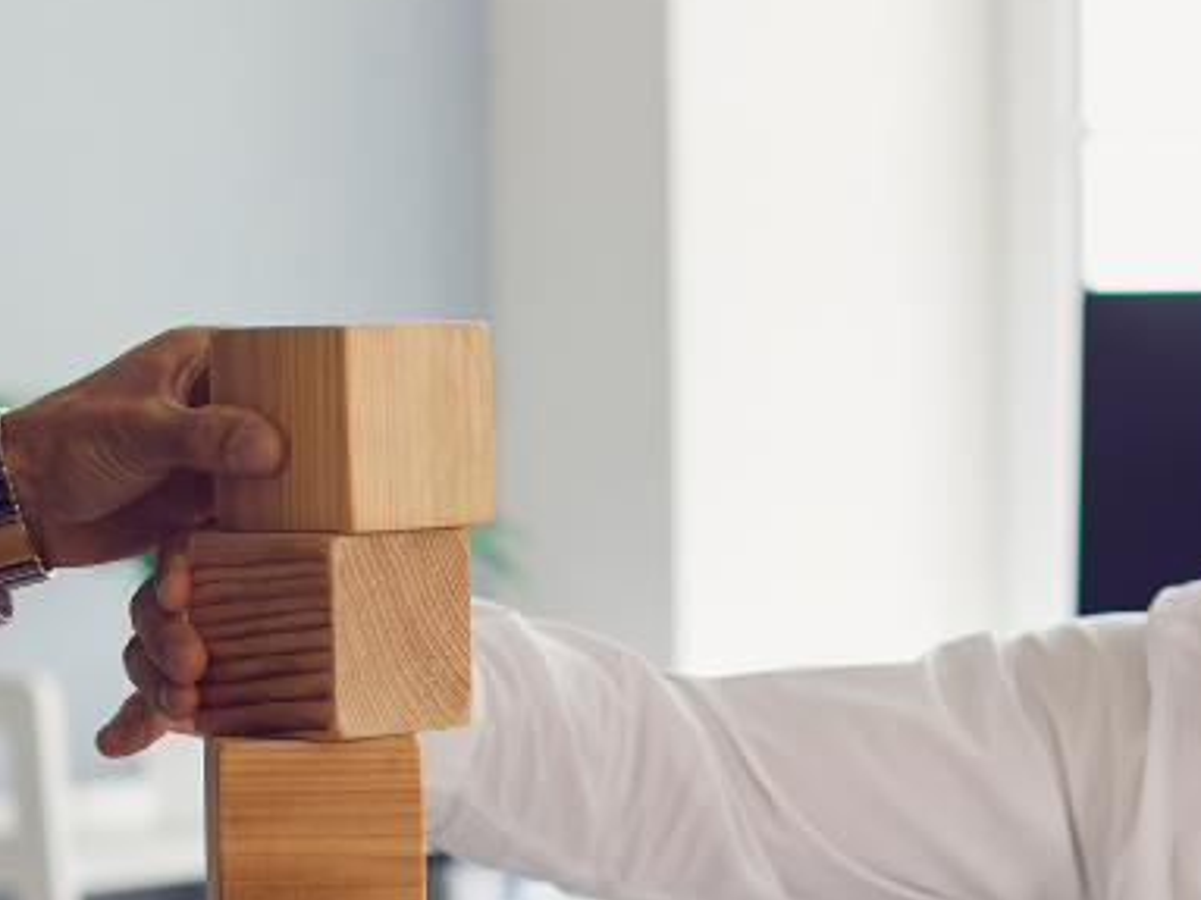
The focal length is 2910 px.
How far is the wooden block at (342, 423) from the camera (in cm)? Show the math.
Endpoints: (208, 396), (490, 396)
Real span ≈ 9.6 cm
Span in pixels = 490 - 208 = 282 px
Depth = focal length * real span / span in pixels = 2910 * 9.6 / 282 = 99.1 cm
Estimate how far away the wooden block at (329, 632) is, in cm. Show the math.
Endpoints: (189, 617), (470, 617)
Real span ≈ 9.7 cm
Span in pixels = 470 - 189 = 281 px
Depth = focal length * real span / span in pixels = 2910 * 9.7 / 281 = 100.5 cm
